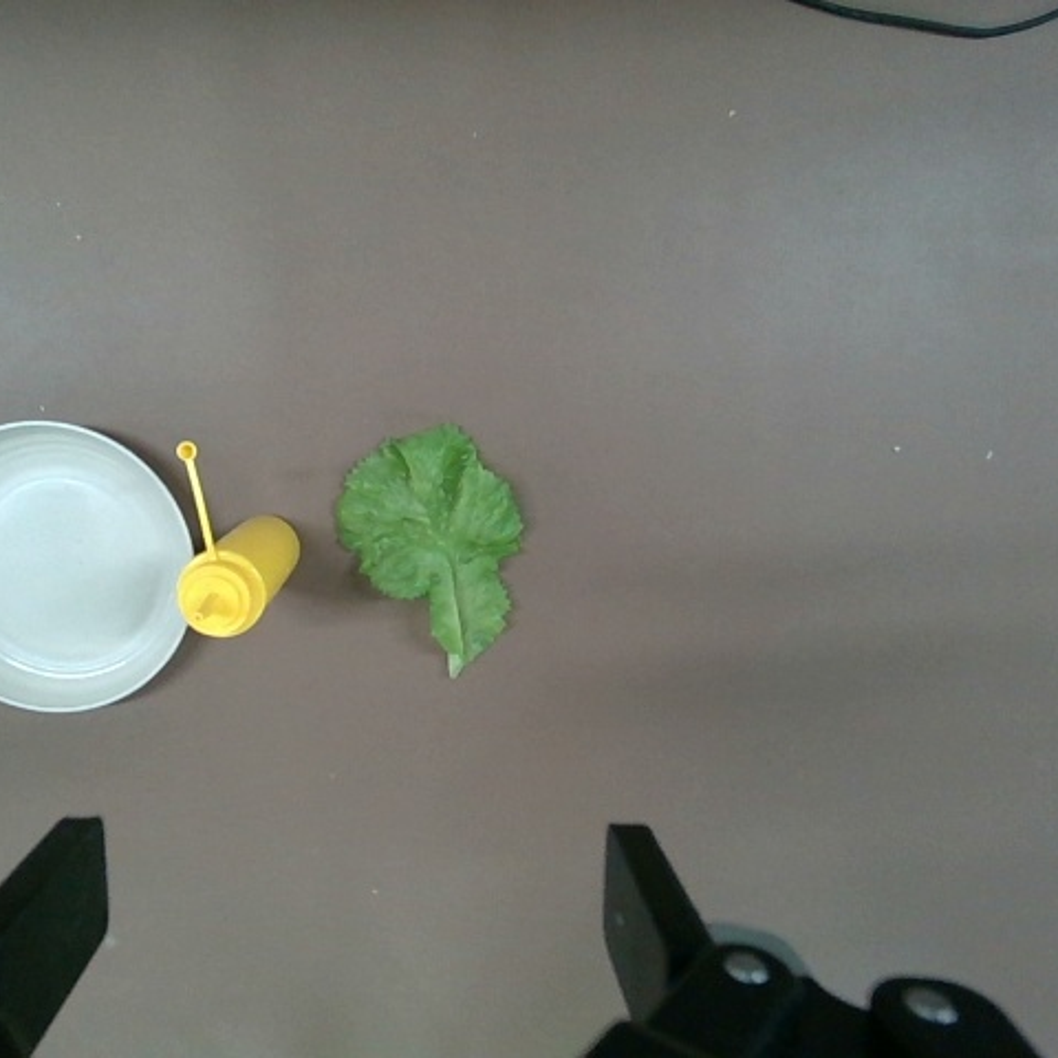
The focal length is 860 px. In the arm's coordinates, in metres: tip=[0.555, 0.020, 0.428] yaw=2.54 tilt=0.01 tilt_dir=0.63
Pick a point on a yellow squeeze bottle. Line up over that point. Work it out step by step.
Yellow squeeze bottle: pixel (230, 583)
Spot straight below the gripper: (400, 544)
Gap right in the picture ≈ -0.084 m
Gap up in the picture ≈ 0.001 m
Picture right, in the arm's axes = (cos(yaw), sin(yaw)) = (cos(2.54), sin(2.54)) = (-0.824, 0.566)
Picture up, in the arm's axes = (-sin(yaw), cos(yaw)) = (-0.566, -0.824)
Move = gap right × picture right + gap up × picture up = -0.084 × (-0.824, 0.566) + 0.001 × (-0.566, -0.824) = (0.069, -0.048) m
New position = tip + move = (0.555, 0.020) + (0.069, -0.048) = (0.624, -0.028) m
Distance to move = √(0.069² + (-0.048)²) = 0.084 m
Already lined up (within 0.02 m)? 0.084 ≥ 0.02, so no
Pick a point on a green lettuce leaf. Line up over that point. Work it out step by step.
Green lettuce leaf: pixel (426, 519)
Spot straight below the gripper: (400, 544)
Gap right in the picture ≈ 0.018 m
Gap up in the picture ≈ 0.016 m
Picture right, in the arm's axes = (cos(yaw), sin(yaw)) = (cos(2.54), sin(2.54)) = (-0.824, 0.566)
Picture up, in the arm's axes = (-sin(yaw), cos(yaw)) = (-0.566, -0.824)
Move = gap right × picture right + gap up × picture up = 0.018 × (-0.824, 0.566) + 0.016 × (-0.566, -0.824) = (-0.024, -0.003) m
New position = tip + move = (0.555, 0.020) + (-0.024, -0.003) = (0.531, 0.017) m
Distance to move = √((-0.024)² + (-0.003)²) = 0.024 m
Already lined up (within 0.02 m)? 0.024 ≥ 0.02, so no
